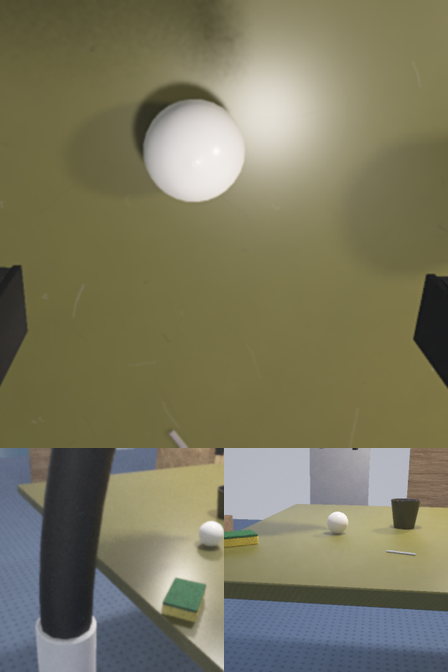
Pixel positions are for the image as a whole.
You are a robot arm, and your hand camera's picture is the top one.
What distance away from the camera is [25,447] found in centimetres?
40.8

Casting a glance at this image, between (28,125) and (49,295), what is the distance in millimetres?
117

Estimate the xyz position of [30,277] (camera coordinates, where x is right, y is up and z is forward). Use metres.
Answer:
(-0.131, -0.036, 0.356)

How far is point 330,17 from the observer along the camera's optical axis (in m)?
0.31

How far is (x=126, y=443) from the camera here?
411 millimetres

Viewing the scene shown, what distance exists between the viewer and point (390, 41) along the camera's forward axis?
0.32 m

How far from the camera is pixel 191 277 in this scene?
36.3 cm

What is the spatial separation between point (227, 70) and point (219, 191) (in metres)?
0.07

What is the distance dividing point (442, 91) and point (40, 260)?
27.2 centimetres

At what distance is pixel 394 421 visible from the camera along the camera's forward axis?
0.41m

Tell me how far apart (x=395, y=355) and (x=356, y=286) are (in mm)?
64

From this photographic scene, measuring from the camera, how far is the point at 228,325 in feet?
1.24

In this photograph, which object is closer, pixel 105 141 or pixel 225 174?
pixel 225 174

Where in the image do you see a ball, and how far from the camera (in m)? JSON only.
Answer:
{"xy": [193, 150], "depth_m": 0.275}

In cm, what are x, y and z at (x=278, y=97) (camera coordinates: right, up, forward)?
(3.2, 7.5, 32.4)

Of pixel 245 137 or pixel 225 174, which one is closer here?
pixel 225 174

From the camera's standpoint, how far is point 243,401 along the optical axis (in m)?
0.40
